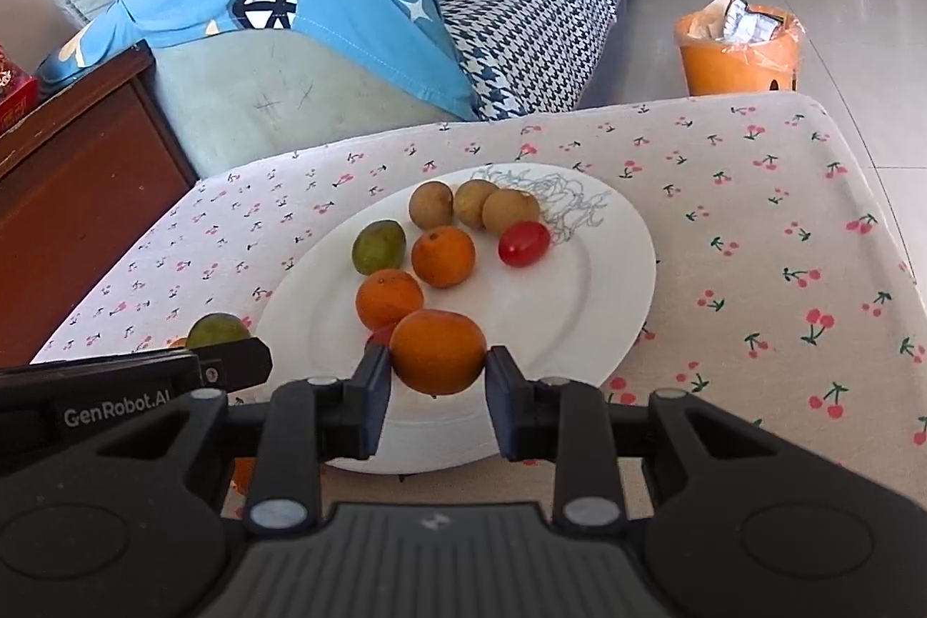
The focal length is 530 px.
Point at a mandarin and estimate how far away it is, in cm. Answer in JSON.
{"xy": [435, 346], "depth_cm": 13.3}
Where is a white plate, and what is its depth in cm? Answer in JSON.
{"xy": [570, 314], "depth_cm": 22.0}
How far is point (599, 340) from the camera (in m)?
0.196
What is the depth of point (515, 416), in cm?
9.6
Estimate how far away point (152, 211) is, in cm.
50.2
